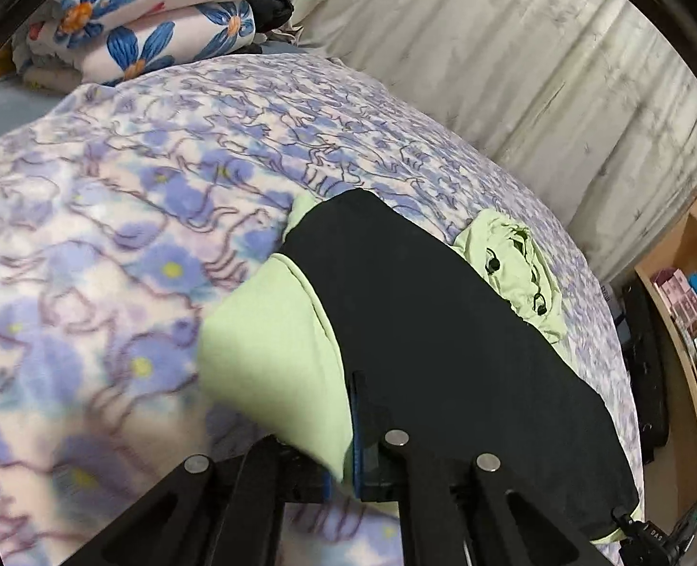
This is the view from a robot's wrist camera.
the point at [516, 455] camera depth = 17.6 cm
the point at [442, 119] vs the point at [148, 172] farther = the point at [442, 119]
viewer distance to the point at [301, 73] = 61.4 cm
the point at [348, 531] observed depth = 12.2 cm
farthest of the point at [194, 72] and the point at [303, 488] = the point at [194, 72]
measured distance the point at [442, 119] to the point at [148, 172] = 127.2 cm
spatial distance the point at [301, 73] to the point at [516, 455] = 84.3 cm
the point at [348, 531] distance from the point at [194, 72] = 70.3 cm
